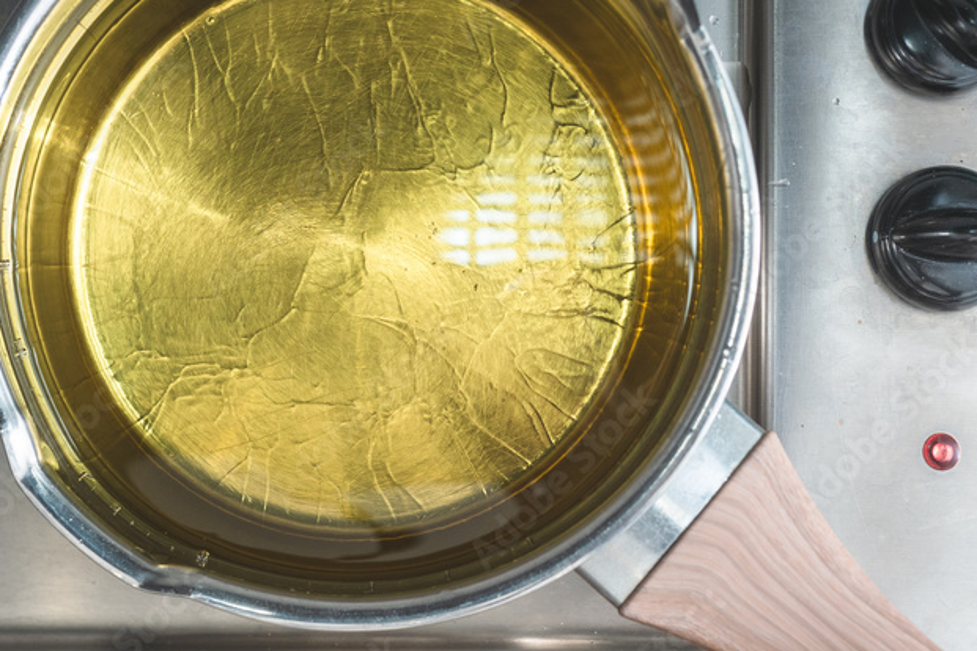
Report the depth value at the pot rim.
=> approximately 255 millimetres
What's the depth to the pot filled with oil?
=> approximately 306 millimetres
